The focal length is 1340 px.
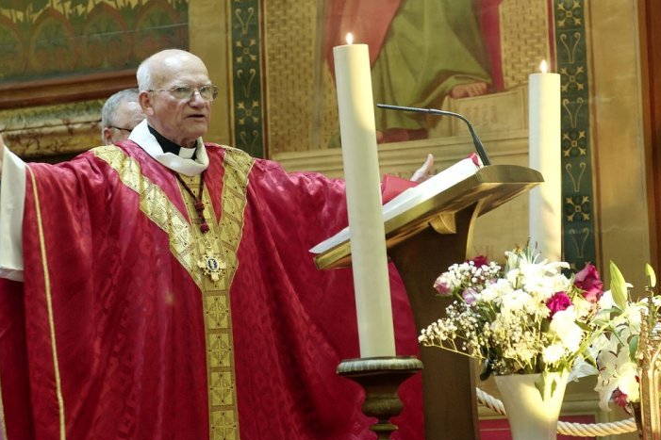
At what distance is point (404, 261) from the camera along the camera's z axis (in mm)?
3250

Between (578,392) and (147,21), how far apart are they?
3207mm

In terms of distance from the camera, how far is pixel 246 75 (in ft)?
19.2

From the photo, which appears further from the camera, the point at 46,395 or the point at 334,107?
the point at 334,107

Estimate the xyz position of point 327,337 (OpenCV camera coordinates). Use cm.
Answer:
(-1, 34, 391)

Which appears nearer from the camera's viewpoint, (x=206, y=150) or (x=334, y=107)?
(x=206, y=150)

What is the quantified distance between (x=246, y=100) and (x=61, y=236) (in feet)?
7.75

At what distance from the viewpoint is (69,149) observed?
7.17 m

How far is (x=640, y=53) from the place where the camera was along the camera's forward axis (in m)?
5.32

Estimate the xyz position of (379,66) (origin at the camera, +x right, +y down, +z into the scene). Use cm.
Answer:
(21, -65, 567)

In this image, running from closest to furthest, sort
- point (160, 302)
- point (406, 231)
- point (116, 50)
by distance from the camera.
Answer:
point (406, 231)
point (160, 302)
point (116, 50)

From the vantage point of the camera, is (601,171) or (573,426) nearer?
(573,426)

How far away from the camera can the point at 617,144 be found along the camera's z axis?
5.28 metres

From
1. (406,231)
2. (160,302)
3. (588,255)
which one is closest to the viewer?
(406,231)

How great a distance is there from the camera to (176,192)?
3.82m

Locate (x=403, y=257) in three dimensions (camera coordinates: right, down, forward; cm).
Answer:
(18, 9, 325)

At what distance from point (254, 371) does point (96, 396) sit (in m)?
0.44

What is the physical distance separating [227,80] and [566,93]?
58.3 inches

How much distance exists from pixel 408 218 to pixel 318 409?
39.4 inches

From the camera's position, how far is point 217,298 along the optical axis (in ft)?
12.3

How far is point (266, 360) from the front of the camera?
12.3 feet

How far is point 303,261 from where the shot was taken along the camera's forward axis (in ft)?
13.0

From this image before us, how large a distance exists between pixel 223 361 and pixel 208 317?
128 mm
